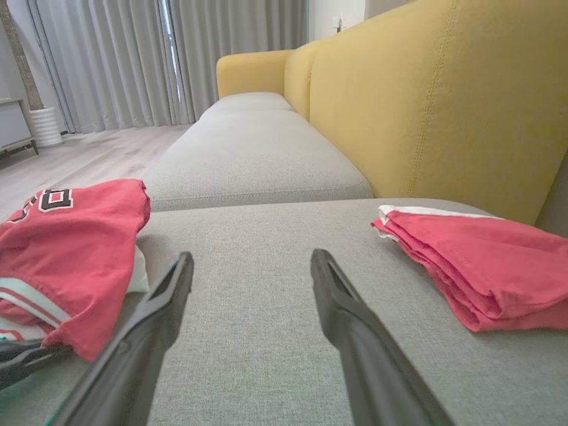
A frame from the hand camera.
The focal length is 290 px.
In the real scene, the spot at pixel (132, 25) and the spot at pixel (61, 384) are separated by 393 cm, point to point.
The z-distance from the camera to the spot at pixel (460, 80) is 51 cm.
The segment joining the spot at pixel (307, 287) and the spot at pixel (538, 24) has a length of 55 cm.
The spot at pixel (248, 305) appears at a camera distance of 24 cm.
